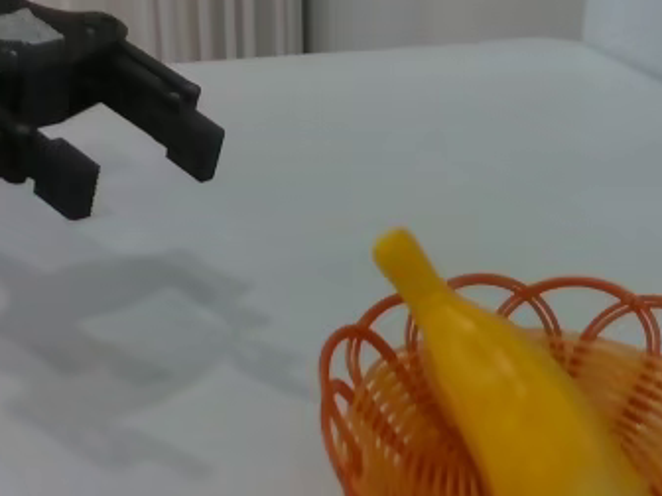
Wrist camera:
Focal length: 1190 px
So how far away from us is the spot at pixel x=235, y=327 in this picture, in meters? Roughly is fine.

0.45

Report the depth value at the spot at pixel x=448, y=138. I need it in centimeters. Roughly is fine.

66

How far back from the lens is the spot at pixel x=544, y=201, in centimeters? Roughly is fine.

57

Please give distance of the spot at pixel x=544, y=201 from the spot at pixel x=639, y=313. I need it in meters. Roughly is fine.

0.22

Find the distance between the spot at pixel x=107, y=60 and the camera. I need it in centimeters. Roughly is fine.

41

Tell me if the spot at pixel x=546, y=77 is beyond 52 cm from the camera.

yes

